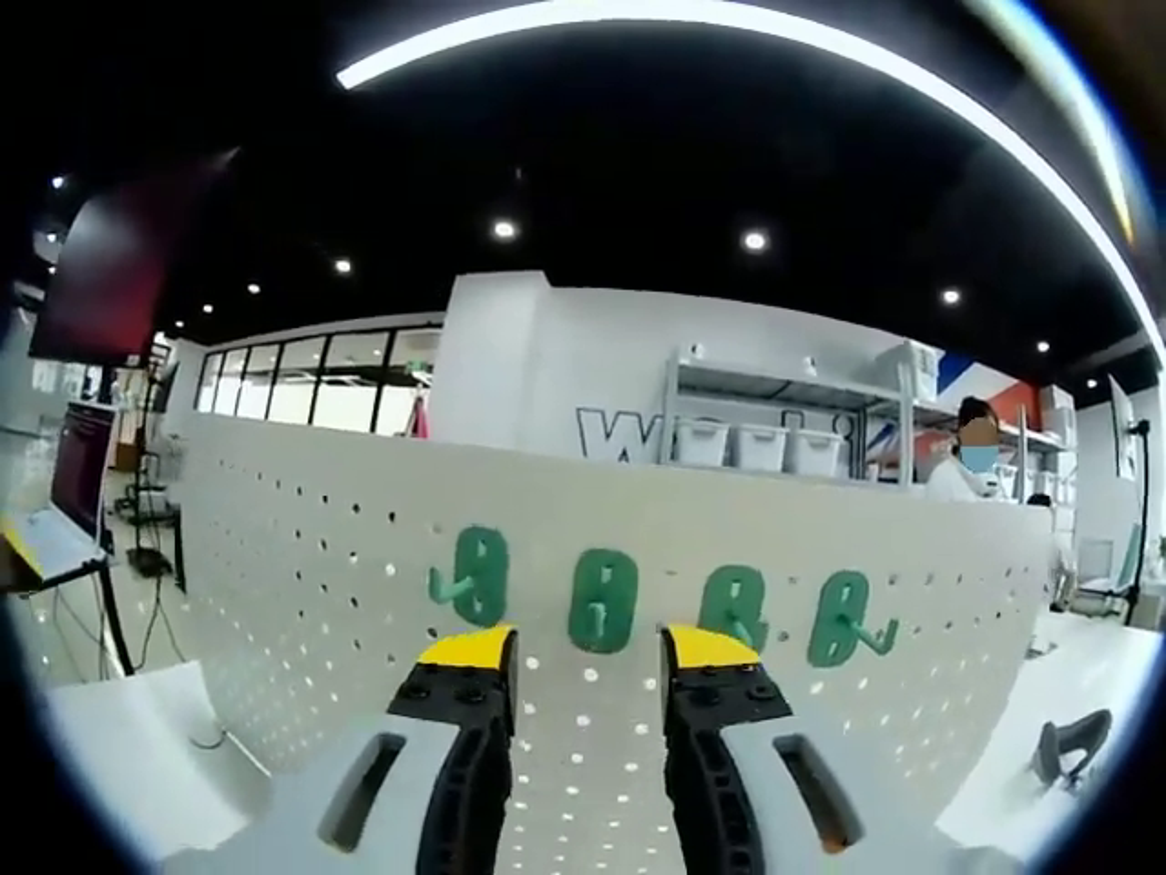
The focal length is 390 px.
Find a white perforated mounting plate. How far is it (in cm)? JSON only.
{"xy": [292, 584], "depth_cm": 17.6}
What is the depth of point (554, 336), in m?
2.741
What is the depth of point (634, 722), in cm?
13.8
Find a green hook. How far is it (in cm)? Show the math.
Location: (603, 600)
Opposite edges: (570, 597), (634, 604)
Size in the image = √((634 − 570)² + (604 − 597)²) = 64 px
Actual size ≈ 2.5 cm
Depth = focal length × actual size ÷ size in the image = 390 × 2.5 ÷ 64 = 15.2 cm
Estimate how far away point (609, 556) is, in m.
0.146
